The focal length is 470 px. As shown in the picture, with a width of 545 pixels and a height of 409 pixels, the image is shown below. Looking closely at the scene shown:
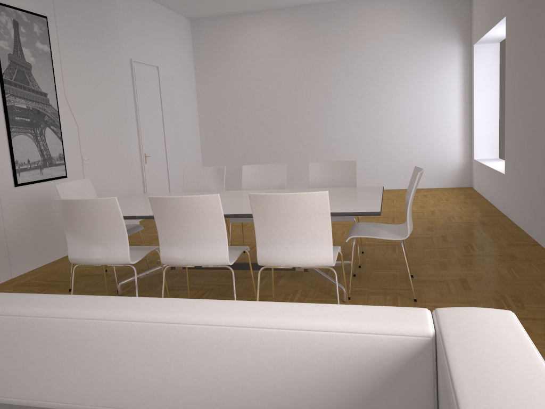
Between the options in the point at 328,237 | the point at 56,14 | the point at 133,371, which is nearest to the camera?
the point at 133,371

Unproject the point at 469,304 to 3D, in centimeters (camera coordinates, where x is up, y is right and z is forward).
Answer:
(-76, 137, 327)

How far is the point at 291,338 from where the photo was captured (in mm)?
1092

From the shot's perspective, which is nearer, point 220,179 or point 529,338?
point 529,338

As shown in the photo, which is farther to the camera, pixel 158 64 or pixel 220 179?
pixel 158 64

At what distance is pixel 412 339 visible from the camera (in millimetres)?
1028

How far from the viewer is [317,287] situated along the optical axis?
3820mm

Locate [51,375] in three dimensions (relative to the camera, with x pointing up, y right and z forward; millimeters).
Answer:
(-475, -581, 1242)

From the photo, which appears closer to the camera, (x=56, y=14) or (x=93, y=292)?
(x=93, y=292)

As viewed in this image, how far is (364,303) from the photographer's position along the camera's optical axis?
3.42 meters

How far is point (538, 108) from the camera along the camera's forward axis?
4.57 m

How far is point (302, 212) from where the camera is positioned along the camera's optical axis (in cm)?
275

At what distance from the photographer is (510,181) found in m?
5.73

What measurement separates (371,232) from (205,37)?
699cm

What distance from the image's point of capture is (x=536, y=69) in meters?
4.61

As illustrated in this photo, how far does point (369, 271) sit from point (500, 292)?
1.06 meters

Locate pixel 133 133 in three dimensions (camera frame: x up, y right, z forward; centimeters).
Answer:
(93, -211, 717)

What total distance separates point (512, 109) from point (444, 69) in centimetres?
305

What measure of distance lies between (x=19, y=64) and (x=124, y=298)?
14.3 feet

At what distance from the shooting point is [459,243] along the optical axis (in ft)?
16.0

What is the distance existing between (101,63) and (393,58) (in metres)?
5.07

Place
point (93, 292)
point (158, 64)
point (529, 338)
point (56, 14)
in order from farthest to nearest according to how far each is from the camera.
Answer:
point (158, 64) → point (56, 14) → point (93, 292) → point (529, 338)

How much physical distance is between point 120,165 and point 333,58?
14.7 ft
